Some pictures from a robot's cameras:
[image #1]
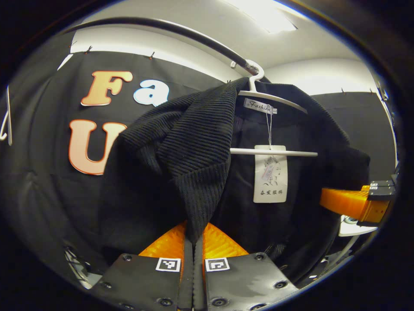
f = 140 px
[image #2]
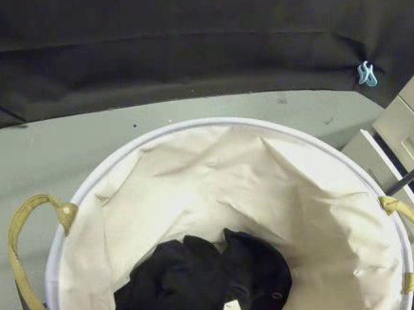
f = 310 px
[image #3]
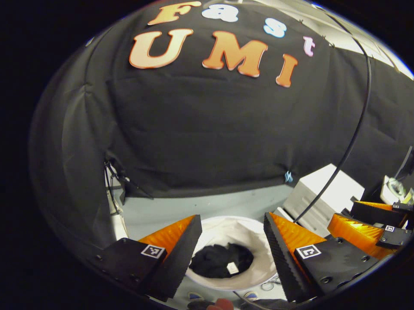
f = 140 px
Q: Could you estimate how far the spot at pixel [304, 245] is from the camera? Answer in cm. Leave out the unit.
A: 6.3
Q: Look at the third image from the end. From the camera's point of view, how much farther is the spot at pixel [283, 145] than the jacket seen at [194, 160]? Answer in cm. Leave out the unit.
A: 6.7
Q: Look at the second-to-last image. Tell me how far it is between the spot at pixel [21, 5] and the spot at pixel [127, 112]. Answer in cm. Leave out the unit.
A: 49.2
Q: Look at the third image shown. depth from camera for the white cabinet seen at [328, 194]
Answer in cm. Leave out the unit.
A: 47.4
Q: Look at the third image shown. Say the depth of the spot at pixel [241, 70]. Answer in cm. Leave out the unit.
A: 60.3
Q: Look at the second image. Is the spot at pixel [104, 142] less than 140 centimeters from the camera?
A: Yes
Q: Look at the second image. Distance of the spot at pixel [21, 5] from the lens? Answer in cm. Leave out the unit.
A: 52.9
